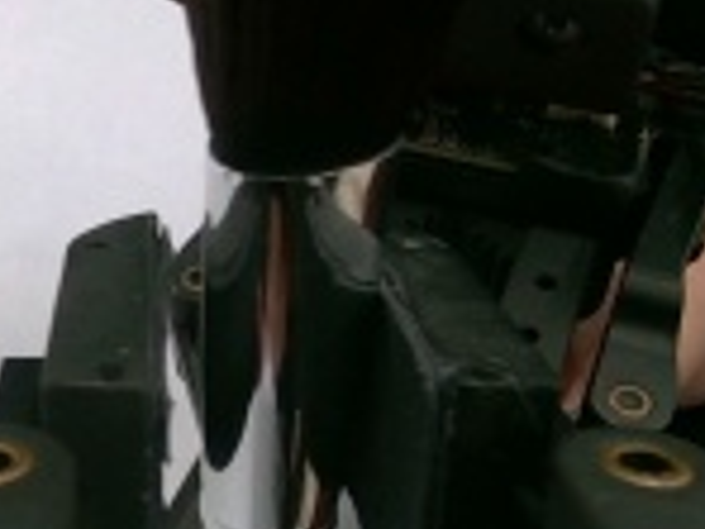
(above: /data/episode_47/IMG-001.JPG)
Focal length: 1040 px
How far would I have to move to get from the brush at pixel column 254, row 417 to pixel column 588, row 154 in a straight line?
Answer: ~3.3 inches
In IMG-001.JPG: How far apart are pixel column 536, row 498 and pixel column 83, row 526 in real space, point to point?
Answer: They're about 1.3 inches apart.
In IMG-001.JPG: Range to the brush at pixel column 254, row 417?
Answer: That's 3.8 inches.
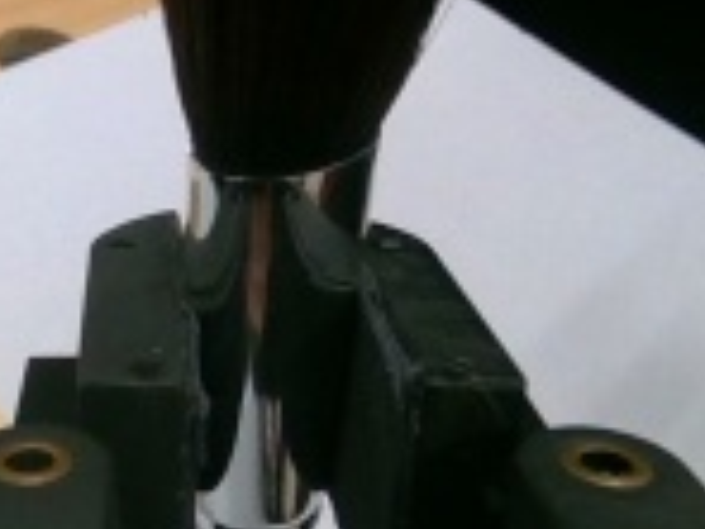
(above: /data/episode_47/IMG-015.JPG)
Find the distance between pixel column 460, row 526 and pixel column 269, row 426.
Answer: Straight line: 0.8 inches.
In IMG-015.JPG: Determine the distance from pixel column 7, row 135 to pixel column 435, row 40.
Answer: Just about 10.5 inches.
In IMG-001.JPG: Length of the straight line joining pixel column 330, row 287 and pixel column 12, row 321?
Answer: Close to 9.1 inches.
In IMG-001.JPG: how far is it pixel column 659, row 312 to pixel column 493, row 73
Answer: It's about 1.7 inches.
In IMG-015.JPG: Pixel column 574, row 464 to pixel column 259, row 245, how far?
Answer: Roughly 1.2 inches.
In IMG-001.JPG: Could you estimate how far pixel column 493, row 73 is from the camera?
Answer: Roughly 6.4 inches from the viewpoint.
